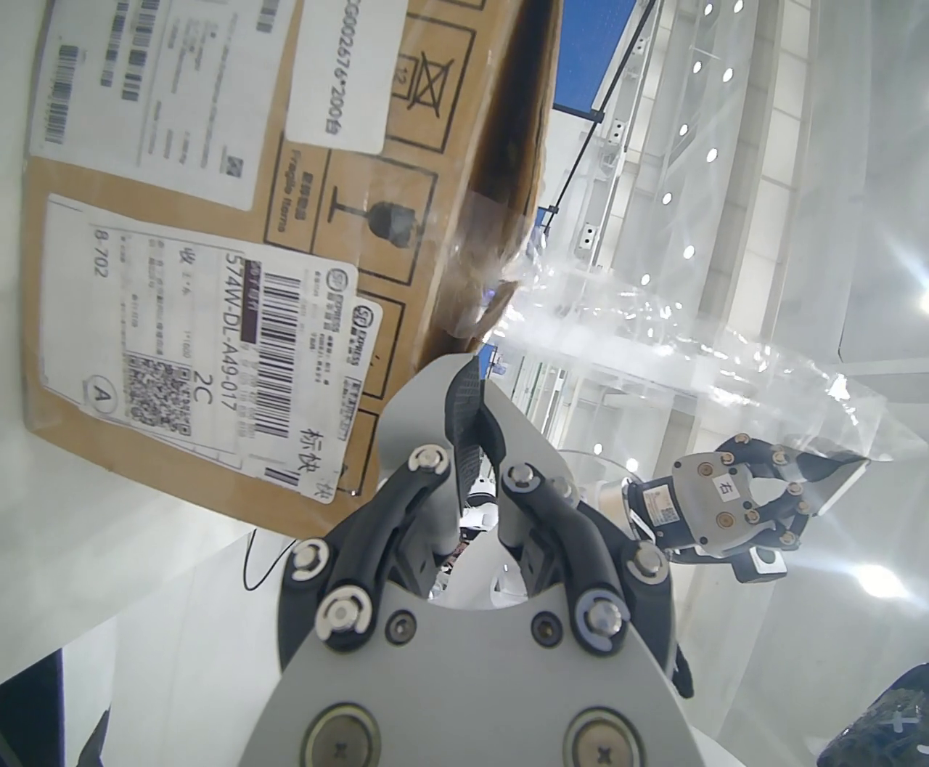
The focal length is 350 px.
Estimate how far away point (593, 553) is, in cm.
6.6
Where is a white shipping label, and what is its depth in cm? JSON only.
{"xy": [350, 41], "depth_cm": 8.9}
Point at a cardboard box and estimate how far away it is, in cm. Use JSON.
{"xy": [459, 163], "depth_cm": 9.6}
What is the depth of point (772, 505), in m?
0.23
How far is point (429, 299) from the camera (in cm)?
10.6
